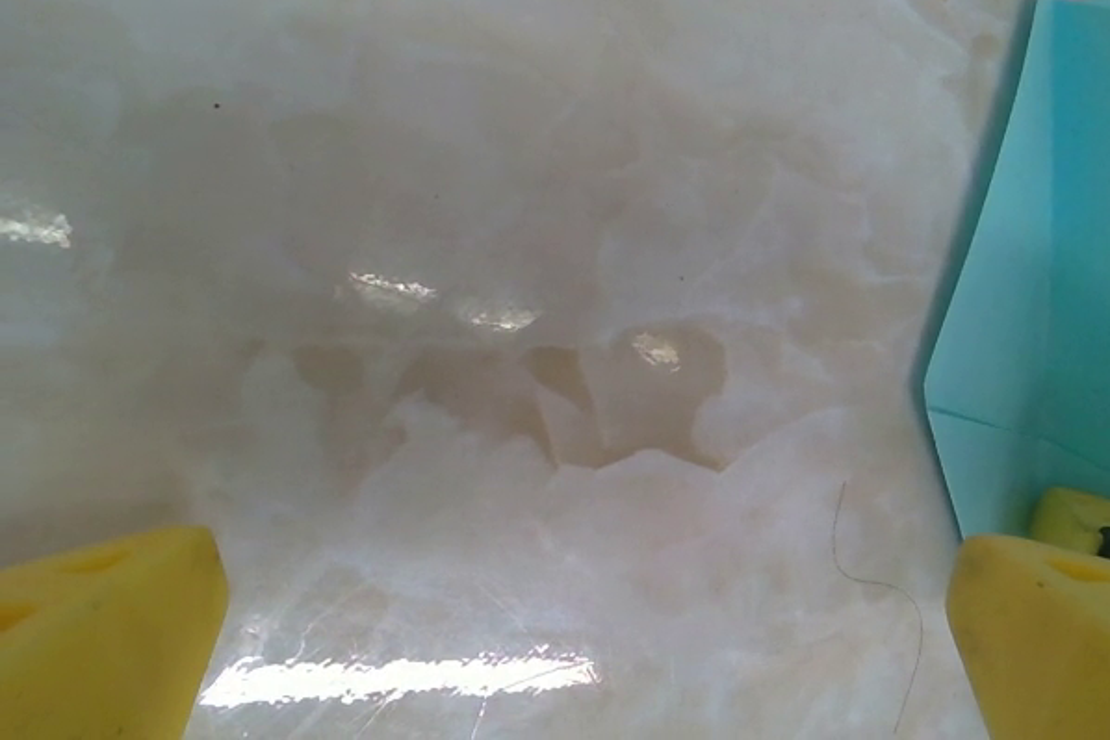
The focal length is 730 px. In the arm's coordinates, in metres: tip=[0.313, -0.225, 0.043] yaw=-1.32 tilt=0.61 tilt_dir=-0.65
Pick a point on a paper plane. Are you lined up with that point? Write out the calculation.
Paper plane: pixel (1084, 279)
Going straight down, the gripper lands at: (500, 494)
Gap right in the picture ≈ 0.145 m
Gap up in the picture ≈ 0.032 m
Picture right, in the arm's axes = (cos(yaw), sin(yaw)) = (cos(-1.32), sin(-1.32)) = (0.248, -0.969)
Picture up, in the arm's axes = (-sin(yaw), cos(yaw)) = (0.969, 0.248)
Move = gap right · picture right + gap up · picture up = 0.145 · (0.248, -0.969) + 0.032 · (0.969, 0.248) = (0.067, -0.133) m
Goal = tip + move = (0.313, -0.225) + (0.067, -0.133) = (0.380, -0.358) m
Length of the move = √(0.067² + (-0.133)²) = 0.149 m
Lined up (within 0.02 m)? 0.149 ≥ 0.02, so no
